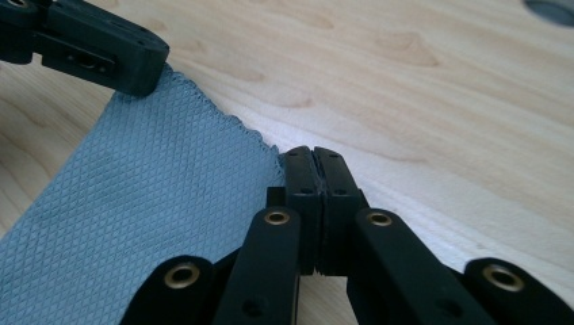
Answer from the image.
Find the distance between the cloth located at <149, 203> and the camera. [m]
Roughly 0.117 meters from the viewpoint.
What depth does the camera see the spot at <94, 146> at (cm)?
12.5 centimeters from the camera.
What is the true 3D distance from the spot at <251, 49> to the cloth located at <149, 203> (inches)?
I'd say 4.5 inches.
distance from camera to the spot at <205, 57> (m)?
Maybe 0.182 meters.
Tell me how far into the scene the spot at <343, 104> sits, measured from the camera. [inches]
Looks like 6.3 inches.
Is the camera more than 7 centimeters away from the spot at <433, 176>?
yes
